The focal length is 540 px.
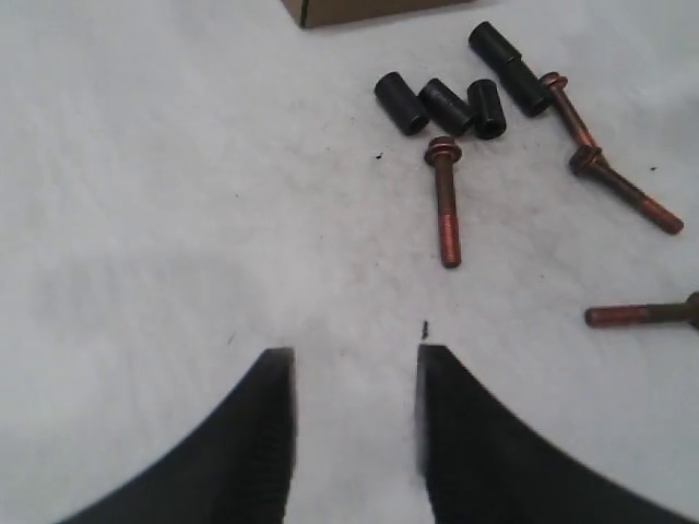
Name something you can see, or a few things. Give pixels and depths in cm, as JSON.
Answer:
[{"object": "sleeves", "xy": [448, 104], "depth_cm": 32.9}, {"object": "bolt", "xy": [445, 201], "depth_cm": 29.2}]

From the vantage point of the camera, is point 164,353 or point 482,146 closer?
point 164,353

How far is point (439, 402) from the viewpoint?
0.096m

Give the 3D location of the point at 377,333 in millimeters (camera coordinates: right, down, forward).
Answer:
(12, 42, 240)

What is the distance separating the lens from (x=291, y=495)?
0.635 ft

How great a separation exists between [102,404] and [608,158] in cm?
34.3

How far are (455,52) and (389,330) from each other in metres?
0.245

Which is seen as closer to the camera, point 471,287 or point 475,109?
point 471,287

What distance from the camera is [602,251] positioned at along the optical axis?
0.316 metres

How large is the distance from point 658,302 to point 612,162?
4.44 inches

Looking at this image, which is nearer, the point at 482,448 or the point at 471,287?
the point at 482,448

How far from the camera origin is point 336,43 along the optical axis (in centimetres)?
36.2

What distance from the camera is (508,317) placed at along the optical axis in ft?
0.877

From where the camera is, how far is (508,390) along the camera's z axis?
0.798ft

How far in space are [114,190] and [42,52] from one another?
0.097m

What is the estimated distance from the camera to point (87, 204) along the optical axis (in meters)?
0.236

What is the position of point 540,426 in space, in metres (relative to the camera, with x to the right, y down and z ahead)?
(0.083, 0.082, 0.238)

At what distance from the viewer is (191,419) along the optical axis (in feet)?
0.649
